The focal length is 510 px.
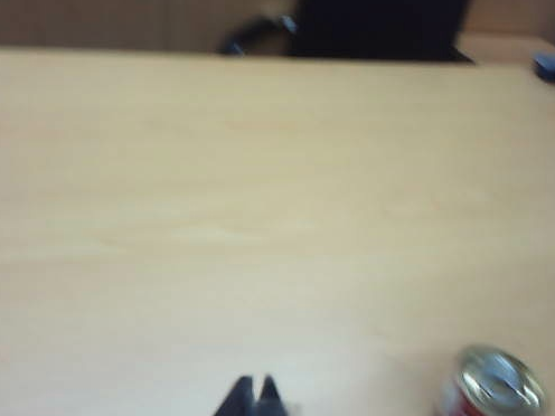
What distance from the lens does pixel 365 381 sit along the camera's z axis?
39.2 centimetres

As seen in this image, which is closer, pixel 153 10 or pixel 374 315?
pixel 374 315

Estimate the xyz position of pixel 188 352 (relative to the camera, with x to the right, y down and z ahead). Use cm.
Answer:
(-6.7, 10.9, 39.2)

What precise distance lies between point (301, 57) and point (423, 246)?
1092 mm

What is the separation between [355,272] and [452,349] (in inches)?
4.36

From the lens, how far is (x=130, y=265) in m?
0.455

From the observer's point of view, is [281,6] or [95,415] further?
[281,6]

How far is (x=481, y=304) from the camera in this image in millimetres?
477

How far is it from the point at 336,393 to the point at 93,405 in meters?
0.168

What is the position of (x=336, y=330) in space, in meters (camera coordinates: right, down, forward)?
(0.050, 0.103, 0.428)

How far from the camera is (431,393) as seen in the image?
39.1cm

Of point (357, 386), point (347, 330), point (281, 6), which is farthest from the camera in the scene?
point (281, 6)

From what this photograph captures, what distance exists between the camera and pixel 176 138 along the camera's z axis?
25.05 inches

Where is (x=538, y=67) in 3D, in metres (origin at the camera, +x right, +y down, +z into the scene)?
(0.562, -0.302, 1.062)

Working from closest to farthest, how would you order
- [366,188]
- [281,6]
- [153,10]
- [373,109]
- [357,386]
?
[357,386] < [366,188] < [373,109] < [153,10] < [281,6]

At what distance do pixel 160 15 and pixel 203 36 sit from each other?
137 mm

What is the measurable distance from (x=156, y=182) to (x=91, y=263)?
0.438ft

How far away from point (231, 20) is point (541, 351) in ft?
4.409

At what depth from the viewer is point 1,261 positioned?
43.8 cm

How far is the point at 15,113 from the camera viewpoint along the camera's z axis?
626 mm

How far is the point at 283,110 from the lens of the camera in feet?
2.457

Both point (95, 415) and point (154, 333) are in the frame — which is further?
point (154, 333)

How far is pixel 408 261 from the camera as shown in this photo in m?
0.513
